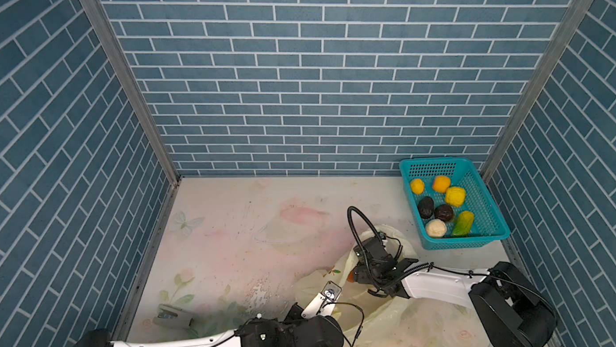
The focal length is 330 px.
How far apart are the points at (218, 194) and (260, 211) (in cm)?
17.8
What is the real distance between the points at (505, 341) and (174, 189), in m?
1.18
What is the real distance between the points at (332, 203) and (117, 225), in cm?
66.8
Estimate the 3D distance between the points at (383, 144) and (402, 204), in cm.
22.6
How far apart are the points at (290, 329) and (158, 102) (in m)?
0.86
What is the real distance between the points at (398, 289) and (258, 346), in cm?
32.7
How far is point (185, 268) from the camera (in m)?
1.00
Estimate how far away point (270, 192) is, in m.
1.20
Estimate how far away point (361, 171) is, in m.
1.26
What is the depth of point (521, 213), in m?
1.07
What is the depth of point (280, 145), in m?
1.17
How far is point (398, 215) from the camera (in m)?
1.13
